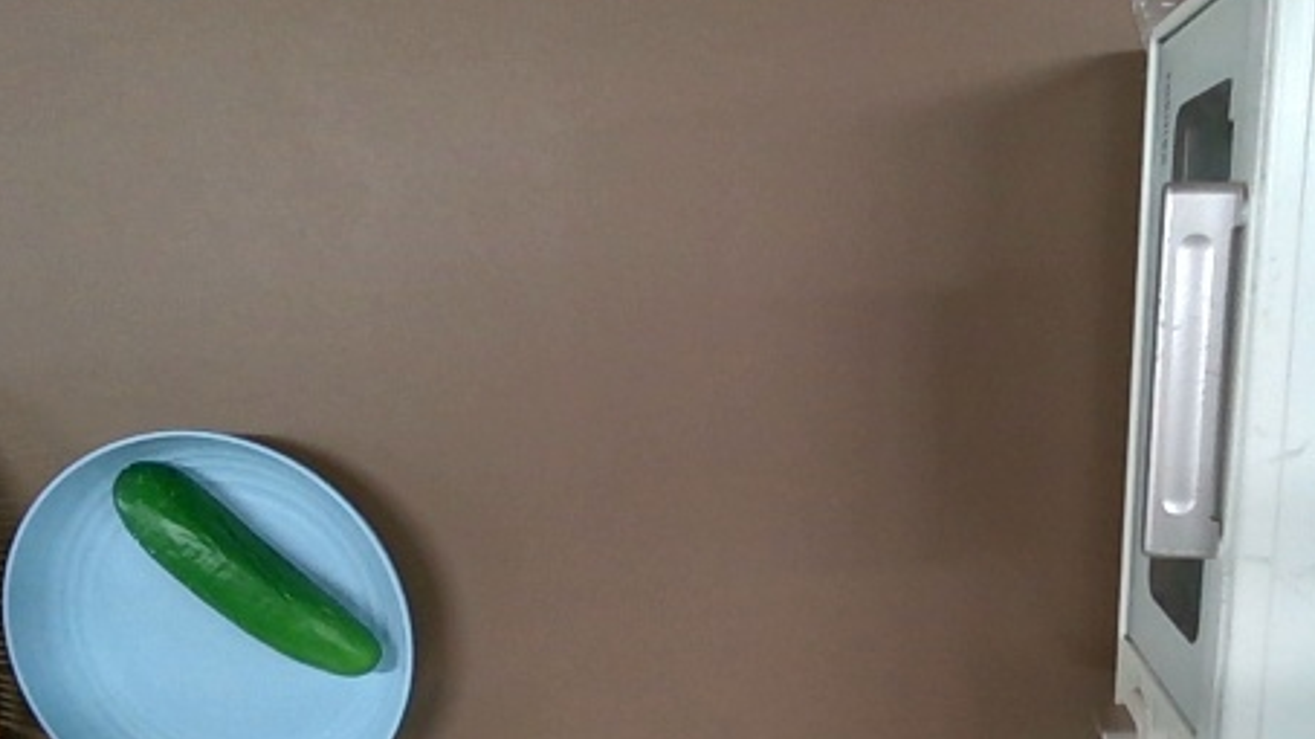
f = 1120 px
Which one would leave less free room on a small plate if set down on it, the silver bar handle or the plate located at x=189, y=717?
Answer: the plate
Which would leave less of the scene visible when the robot holds it up to its camera, the silver bar handle or the plate located at x=189, y=717?
Answer: the plate
If this photo were printed on thin paper and held up to a light, would the silver bar handle look to the left or right of the cucumber when seen from the back?
Answer: left
If the image were flipped top-to-bottom, would the silver bar handle lie to the left or right of the cucumber?
Answer: right
Using clock directions with 12 straight ahead, is the plate located at x=189, y=717 nearer 9 o'clock or 3 o'clock for someone behind the camera facing the same way?
Answer: 9 o'clock
